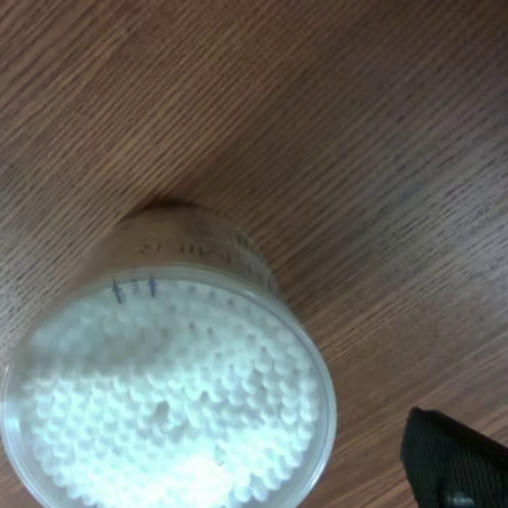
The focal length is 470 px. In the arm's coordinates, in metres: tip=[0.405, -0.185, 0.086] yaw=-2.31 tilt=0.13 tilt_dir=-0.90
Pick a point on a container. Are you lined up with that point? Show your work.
Container: pixel (169, 397)
Where the gripper would land: (189, 380)
Offset right in the image ≈ -0.005 m
Offset up in the image ≈ -0.005 m
Image right, in the arm's axes = (cos(yaw), sin(yaw)) = (cos(-2.31), sin(-2.31)) = (-0.674, -0.739)
Image up, in the arm's axes = (-sin(yaw), cos(yaw)) = (0.739, -0.674)
Move = offset right × image right + offset up × image up = -0.005 × (-0.674, -0.739) + (-0.005) × (0.739, -0.674) = (0.000, 0.007) m
New position = tip + move = (0.405, -0.185) + (0.000, 0.007) = (0.405, -0.178) m
Length of the move = √(0.000² + 0.007²) = 0.007 m
Lined up (within 0.02 m)? 0.007 < 0.02, so yes
